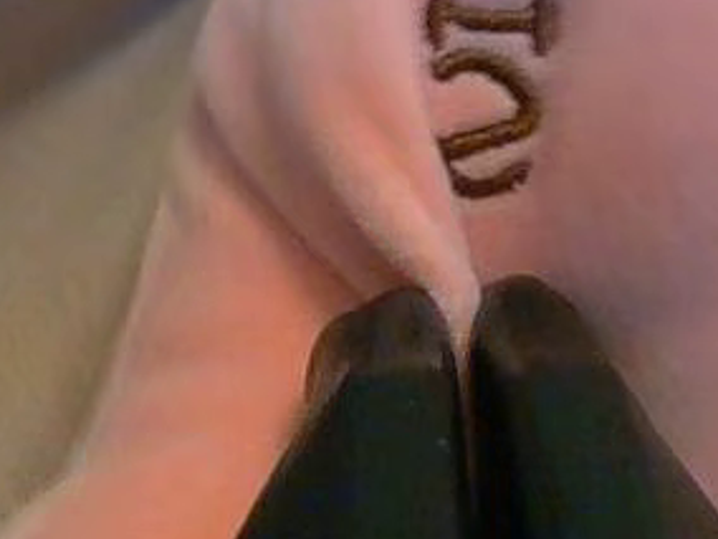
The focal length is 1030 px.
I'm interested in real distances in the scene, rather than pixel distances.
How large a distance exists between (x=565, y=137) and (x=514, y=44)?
11 millimetres

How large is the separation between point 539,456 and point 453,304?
0.082 feet

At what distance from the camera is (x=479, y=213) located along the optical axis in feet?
0.346

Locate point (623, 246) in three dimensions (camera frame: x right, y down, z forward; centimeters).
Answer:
(2.5, -0.2, 9.8)

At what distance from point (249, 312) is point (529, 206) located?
3.1cm

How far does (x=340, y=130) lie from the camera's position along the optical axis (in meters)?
0.103

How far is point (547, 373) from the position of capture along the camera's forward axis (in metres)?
0.080

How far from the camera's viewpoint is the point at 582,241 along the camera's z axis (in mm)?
100

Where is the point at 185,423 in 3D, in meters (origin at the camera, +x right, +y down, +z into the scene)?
(-0.017, 0.015, 0.105)

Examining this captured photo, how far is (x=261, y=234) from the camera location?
0.110 metres

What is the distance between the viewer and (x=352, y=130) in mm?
103

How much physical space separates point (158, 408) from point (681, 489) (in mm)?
56

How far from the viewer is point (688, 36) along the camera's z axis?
97 millimetres

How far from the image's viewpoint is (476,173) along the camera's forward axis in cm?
10.5

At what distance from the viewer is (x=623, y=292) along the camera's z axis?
0.098 m

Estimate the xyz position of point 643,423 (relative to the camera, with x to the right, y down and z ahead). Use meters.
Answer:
(0.021, 0.012, 0.079)

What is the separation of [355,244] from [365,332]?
0.055 feet
